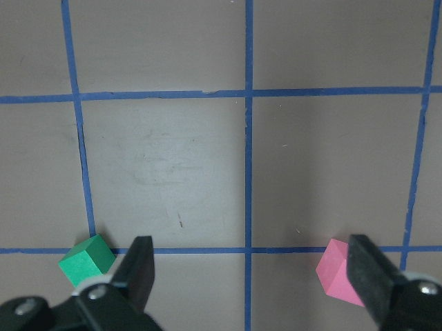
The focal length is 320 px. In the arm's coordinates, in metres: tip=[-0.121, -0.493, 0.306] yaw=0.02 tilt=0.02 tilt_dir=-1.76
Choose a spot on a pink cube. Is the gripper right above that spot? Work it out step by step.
Pink cube: pixel (335, 270)
Where the gripper would land: (240, 144)
Offset right in the image ≈ 0.128 m
Offset up in the image ≈ -0.168 m
Image right, in the arm's axes = (cos(yaw), sin(yaw)) = (cos(0.02), sin(0.02)) = (1.000, 0.020)
Image up, in the arm's axes = (-sin(yaw), cos(yaw)) = (-0.020, 1.000)
Move = offset right × image right + offset up × image up = 0.128 × (1.000, 0.020) + (-0.168) × (-0.020, 1.000) = (0.131, -0.165) m
Target = tip + move = (-0.121, -0.493) + (0.131, -0.165) = (0.010, -0.658) m
Length of the move = √(0.131² + (-0.165)²) = 0.211 m
Lined up (within 0.02 m)? 0.211 ≥ 0.02, so no
